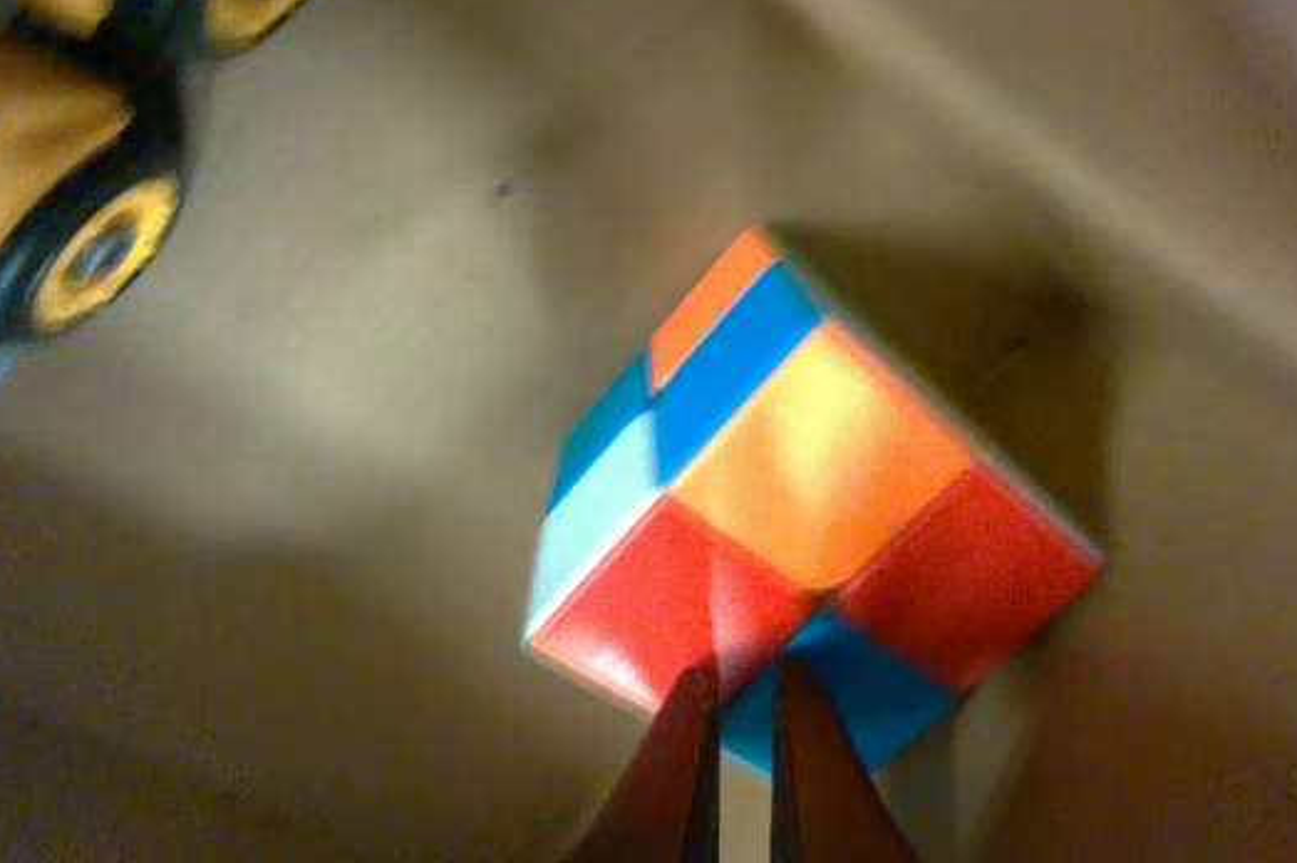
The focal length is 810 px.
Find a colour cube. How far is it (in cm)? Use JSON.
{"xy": [789, 517], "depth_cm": 8.6}
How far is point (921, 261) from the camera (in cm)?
13.1
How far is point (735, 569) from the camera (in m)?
0.087
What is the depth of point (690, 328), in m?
0.113
